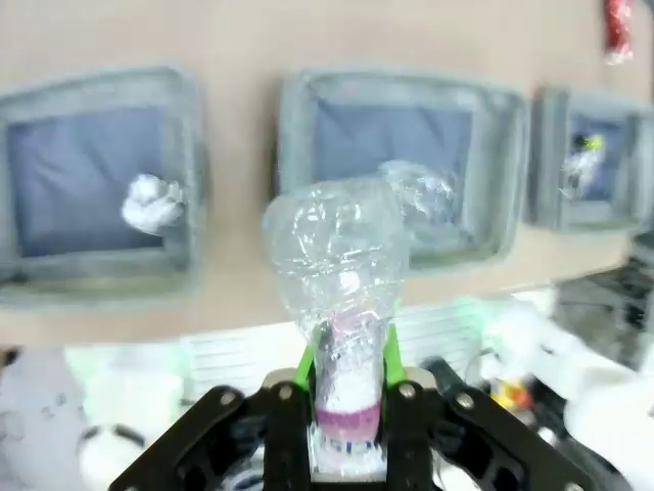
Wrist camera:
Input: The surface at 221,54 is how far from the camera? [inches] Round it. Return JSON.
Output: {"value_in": 13}
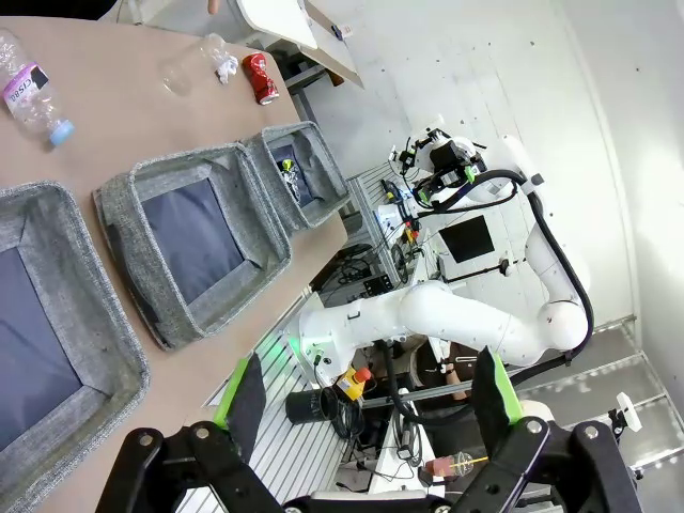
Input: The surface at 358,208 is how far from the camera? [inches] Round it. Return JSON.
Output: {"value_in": 78}
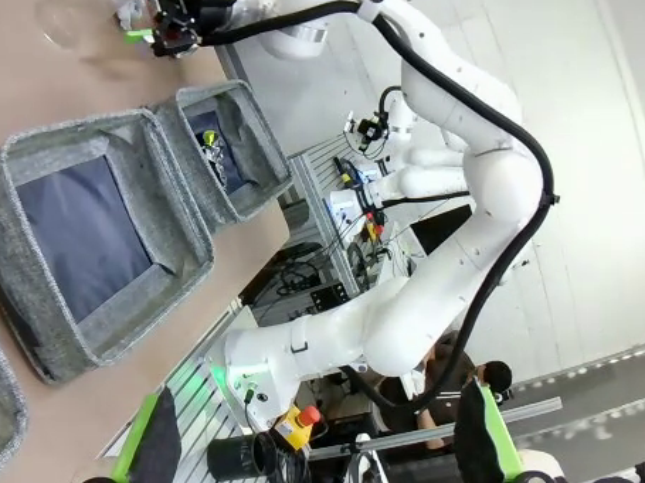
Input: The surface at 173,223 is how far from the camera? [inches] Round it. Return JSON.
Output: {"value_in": 25}
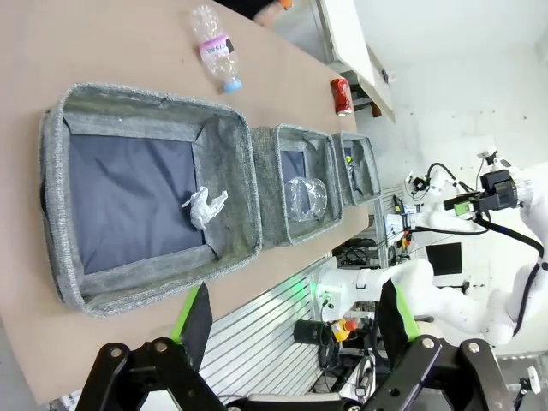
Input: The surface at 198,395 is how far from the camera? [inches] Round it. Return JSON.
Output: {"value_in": 3}
